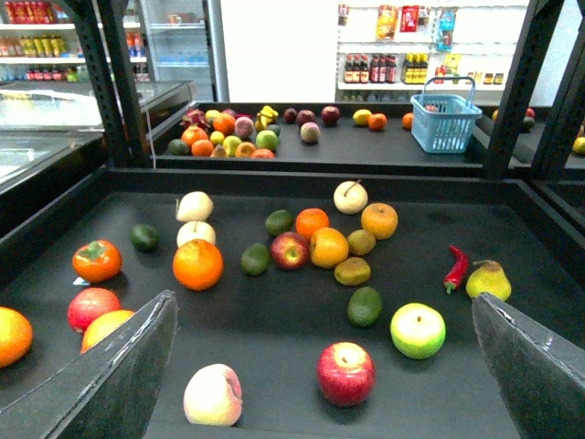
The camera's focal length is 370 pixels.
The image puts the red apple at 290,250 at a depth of 0.747 m.
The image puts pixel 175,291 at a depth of 0.723 m.
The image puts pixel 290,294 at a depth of 0.711 m.
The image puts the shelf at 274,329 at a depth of 0.635 m.
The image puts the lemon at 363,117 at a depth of 1.668 m.
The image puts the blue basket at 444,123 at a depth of 1.320 m.
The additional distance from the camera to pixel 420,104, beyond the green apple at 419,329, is 0.868 m.
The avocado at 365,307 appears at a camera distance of 0.619 m.
